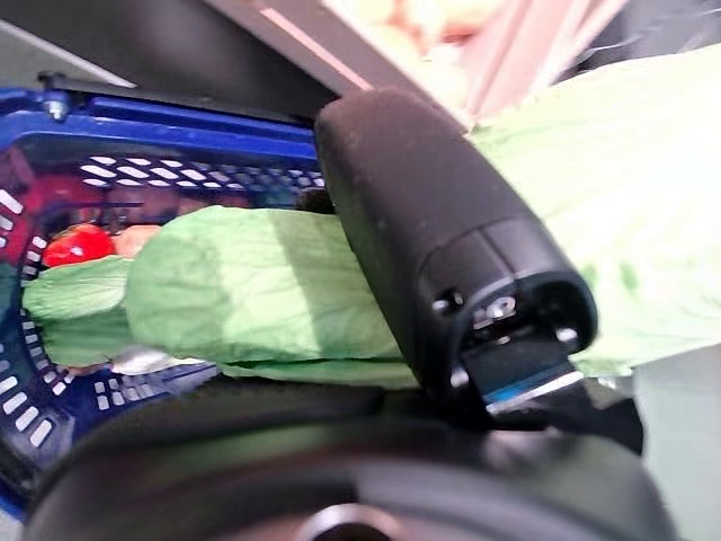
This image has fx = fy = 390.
I'd like the distance from the camera to the spot at (x=572, y=23). [cm] A rough figure will do.
Approximately 27 centimeters
